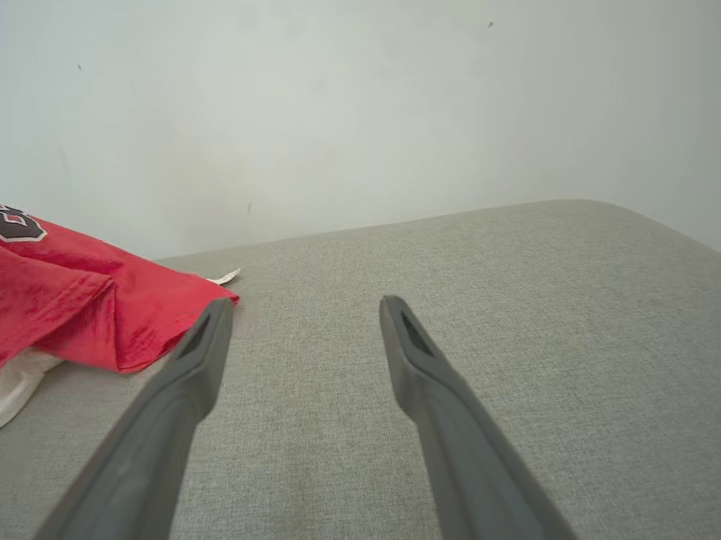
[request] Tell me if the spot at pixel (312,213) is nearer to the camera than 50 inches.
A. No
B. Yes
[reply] B.
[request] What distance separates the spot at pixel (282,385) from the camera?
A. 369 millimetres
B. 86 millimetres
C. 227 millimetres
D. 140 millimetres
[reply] C.
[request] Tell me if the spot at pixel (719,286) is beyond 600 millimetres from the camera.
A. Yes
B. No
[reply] B.
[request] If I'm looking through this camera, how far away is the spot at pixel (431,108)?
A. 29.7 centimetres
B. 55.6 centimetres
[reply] B.
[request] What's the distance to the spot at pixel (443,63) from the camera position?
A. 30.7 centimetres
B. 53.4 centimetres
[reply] B.
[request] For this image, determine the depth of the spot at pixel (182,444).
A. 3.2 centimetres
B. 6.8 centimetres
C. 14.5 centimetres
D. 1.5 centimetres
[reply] B.
